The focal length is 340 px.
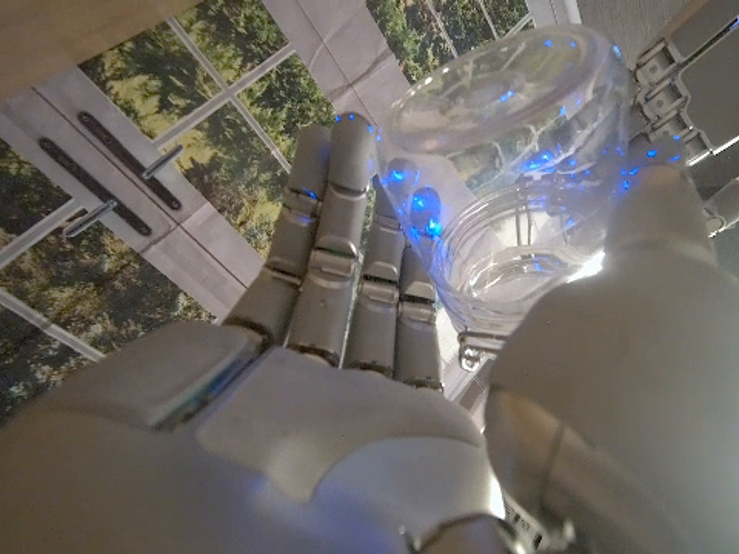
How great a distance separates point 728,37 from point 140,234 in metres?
0.592

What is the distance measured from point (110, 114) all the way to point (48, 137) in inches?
2.41

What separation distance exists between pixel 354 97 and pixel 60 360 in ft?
1.666

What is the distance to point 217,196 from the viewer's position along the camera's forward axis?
515 millimetres

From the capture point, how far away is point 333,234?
109mm

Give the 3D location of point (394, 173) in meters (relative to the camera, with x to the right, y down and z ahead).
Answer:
(0.009, -0.031, 0.113)

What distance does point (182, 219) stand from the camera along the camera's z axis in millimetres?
499

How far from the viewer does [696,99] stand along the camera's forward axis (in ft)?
0.677

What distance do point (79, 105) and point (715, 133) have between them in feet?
2.001

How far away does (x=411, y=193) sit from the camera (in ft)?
0.365

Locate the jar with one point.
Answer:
(525, 139)

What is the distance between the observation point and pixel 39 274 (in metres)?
0.450

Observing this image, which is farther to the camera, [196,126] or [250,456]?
[196,126]

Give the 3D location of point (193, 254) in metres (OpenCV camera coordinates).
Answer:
(-0.230, -0.026, 0.511)

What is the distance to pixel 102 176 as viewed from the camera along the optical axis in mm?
463

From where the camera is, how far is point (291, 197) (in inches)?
4.53

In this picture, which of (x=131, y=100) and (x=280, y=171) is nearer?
(x=131, y=100)

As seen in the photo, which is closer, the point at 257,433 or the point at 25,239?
the point at 257,433
